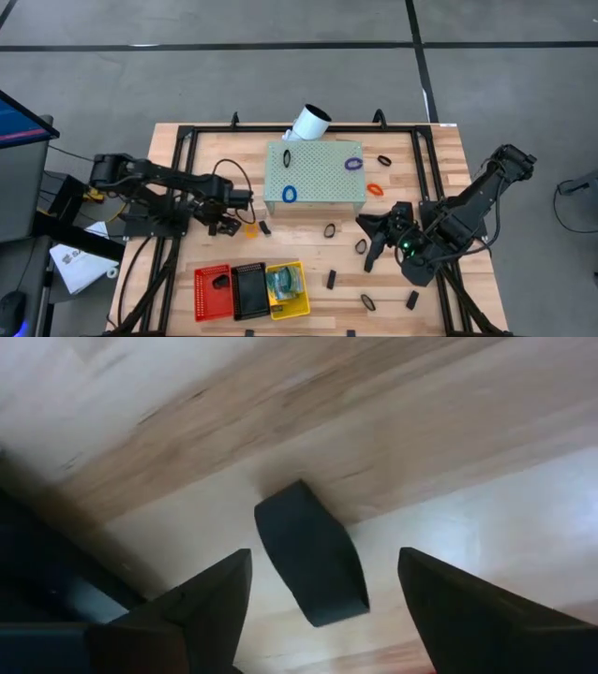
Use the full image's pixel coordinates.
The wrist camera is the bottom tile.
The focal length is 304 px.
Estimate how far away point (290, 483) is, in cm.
10.6
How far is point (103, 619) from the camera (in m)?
0.14
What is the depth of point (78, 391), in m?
0.09
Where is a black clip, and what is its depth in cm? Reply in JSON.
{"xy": [310, 564], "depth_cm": 9.6}
